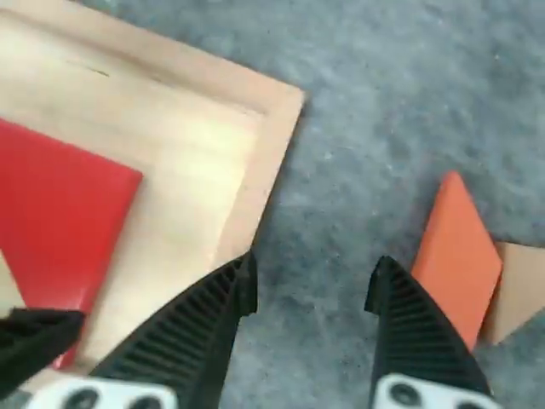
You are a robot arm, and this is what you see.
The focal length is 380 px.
For this image, determine the depth of the spot at pixel [297, 228]. Roughly is fine.
0.13 m

Distance of the spot at pixel [134, 225] from the lens? Roughly is fine.
0.13 m

Along the viewing direction, how far away is the spot at pixel [157, 23]? Roughly is fine.
0.13 m

